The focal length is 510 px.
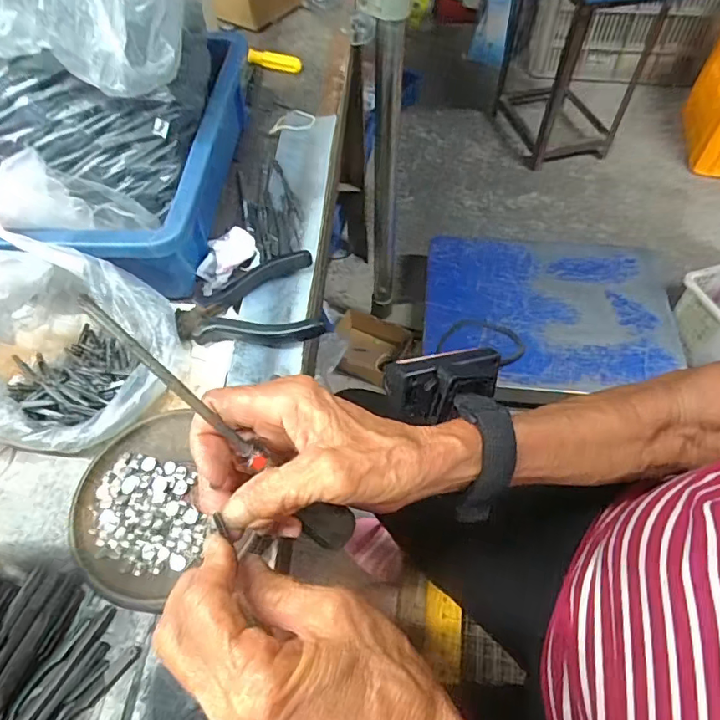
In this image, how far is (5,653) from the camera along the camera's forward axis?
253 mm

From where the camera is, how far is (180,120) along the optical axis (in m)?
0.39

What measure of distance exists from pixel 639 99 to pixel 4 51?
70.80 inches

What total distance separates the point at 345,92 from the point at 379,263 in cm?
45.2

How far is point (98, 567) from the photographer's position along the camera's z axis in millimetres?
277

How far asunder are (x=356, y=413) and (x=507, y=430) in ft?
0.28

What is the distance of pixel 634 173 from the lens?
4.782 feet

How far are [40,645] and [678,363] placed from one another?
1057mm

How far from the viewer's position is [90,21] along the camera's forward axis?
1.019 ft

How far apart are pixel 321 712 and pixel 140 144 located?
381 millimetres

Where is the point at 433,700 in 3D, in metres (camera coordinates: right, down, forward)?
(0.027, 0.127, 0.189)

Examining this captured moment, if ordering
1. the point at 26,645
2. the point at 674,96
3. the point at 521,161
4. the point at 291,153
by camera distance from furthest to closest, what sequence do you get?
1. the point at 674,96
2. the point at 521,161
3. the point at 291,153
4. the point at 26,645

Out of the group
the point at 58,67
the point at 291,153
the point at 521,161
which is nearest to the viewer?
the point at 58,67

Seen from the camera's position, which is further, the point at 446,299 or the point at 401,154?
the point at 401,154

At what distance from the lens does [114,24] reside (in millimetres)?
319

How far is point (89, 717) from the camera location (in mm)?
250

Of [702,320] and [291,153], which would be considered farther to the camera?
[702,320]

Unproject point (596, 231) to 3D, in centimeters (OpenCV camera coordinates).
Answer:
(62.7, -34.1, 135.1)

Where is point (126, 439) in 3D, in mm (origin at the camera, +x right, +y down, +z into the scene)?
(-147, 50, 320)

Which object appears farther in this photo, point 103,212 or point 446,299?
point 446,299

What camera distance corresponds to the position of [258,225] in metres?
0.43

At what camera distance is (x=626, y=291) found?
1069mm

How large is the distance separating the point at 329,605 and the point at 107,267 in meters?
0.26
